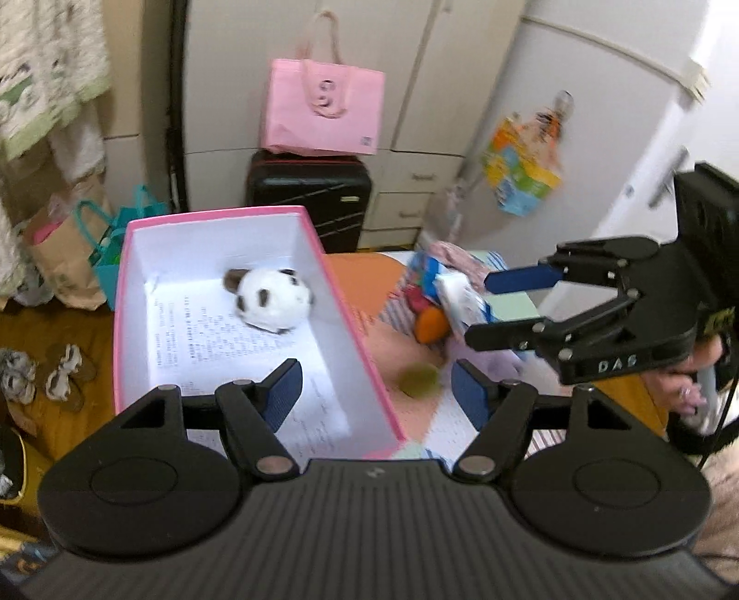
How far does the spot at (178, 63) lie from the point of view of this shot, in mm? 681 mm
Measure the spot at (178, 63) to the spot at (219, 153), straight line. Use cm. 31.7 cm
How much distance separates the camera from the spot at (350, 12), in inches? 28.3 in
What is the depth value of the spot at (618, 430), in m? 0.061 m
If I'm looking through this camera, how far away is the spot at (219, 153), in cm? 90.9 cm
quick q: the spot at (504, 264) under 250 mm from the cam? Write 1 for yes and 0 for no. 0
